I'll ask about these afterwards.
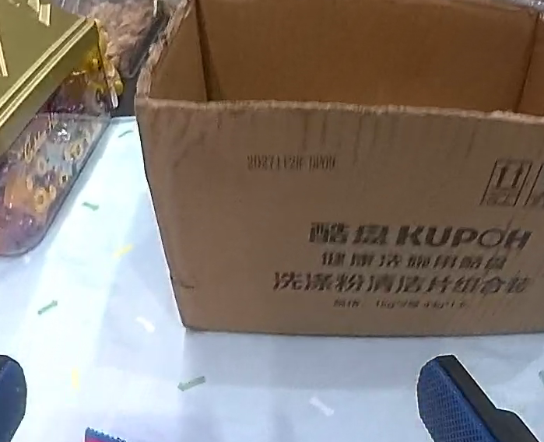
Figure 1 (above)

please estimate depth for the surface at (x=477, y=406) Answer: The z-distance from the camera to the surface at (x=477, y=406) is 0.086 m.
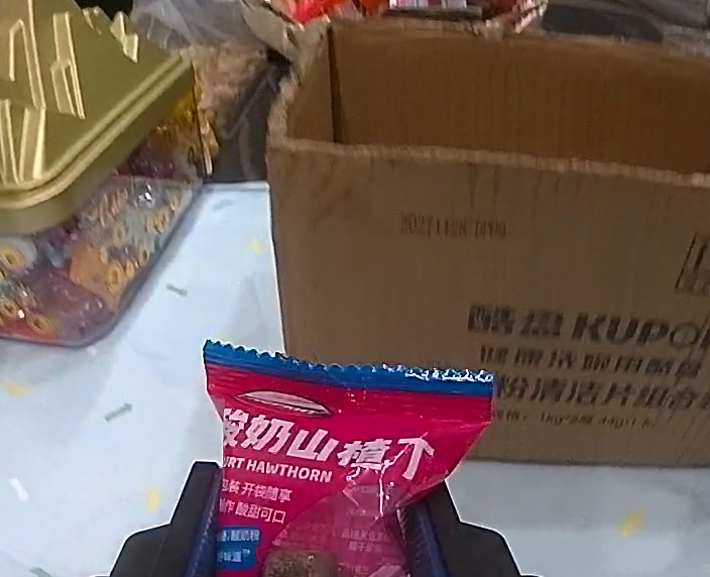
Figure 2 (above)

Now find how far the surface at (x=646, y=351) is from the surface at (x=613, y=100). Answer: The estimated distance from the surface at (x=646, y=351) to the surface at (x=613, y=100) is 0.149 m.
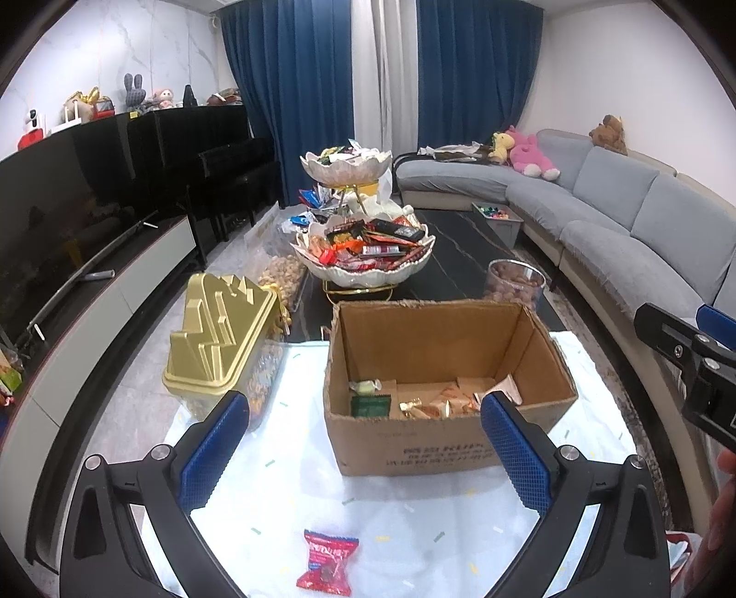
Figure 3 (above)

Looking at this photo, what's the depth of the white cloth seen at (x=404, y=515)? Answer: In camera coordinates, the white cloth seen at (x=404, y=515) has a depth of 0.256 m.
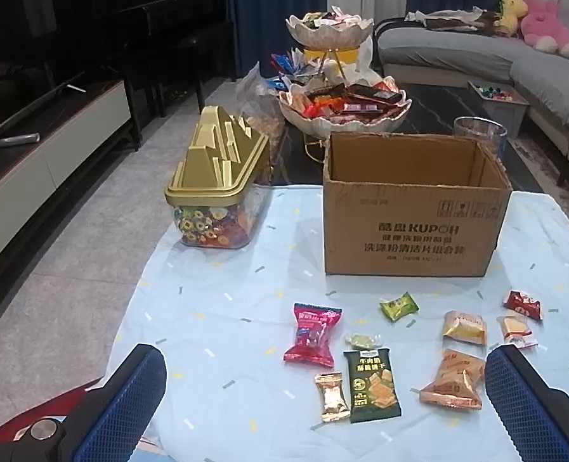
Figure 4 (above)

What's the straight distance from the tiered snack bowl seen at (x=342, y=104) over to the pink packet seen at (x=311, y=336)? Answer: The direct distance between the tiered snack bowl seen at (x=342, y=104) and the pink packet seen at (x=311, y=336) works out to 0.492 m.
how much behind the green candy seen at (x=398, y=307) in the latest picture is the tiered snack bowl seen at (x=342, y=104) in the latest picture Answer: Relative to the green candy seen at (x=398, y=307) in the latest picture, the tiered snack bowl seen at (x=342, y=104) in the latest picture is further back by 0.278 m.
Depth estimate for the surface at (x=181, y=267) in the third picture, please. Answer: The surface at (x=181, y=267) in the third picture lies at roughly 1.354 m from the camera.
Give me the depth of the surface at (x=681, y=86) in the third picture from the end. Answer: The range from the camera to the surface at (x=681, y=86) in the third picture from the end is 0.282 m.
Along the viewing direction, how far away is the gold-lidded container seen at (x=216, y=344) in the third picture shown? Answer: The gold-lidded container seen at (x=216, y=344) in the third picture shown lies at roughly 0.306 m from the camera.
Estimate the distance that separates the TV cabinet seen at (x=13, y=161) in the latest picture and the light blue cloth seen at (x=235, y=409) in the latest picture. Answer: The 3D distance between the TV cabinet seen at (x=13, y=161) in the latest picture and the light blue cloth seen at (x=235, y=409) in the latest picture comes to 1.214 m.
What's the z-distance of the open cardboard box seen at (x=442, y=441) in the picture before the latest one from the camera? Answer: From where the picture was taken, the open cardboard box seen at (x=442, y=441) in the picture before the latest one is about 0.226 m away.
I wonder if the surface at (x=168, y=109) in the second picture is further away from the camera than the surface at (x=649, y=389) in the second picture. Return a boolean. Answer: true
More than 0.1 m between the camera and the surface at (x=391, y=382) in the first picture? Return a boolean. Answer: true
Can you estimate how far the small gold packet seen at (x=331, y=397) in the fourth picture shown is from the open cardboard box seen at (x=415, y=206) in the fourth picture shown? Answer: A string stretched from the open cardboard box seen at (x=415, y=206) in the fourth picture shown to the small gold packet seen at (x=331, y=397) in the fourth picture shown would measure 0.239 m.
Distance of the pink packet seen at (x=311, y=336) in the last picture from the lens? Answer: Along the camera's viewing axis, the pink packet seen at (x=311, y=336) in the last picture is 0.426 m out.
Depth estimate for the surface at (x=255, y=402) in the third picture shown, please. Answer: The z-distance from the camera to the surface at (x=255, y=402) in the third picture shown is 0.345 m.
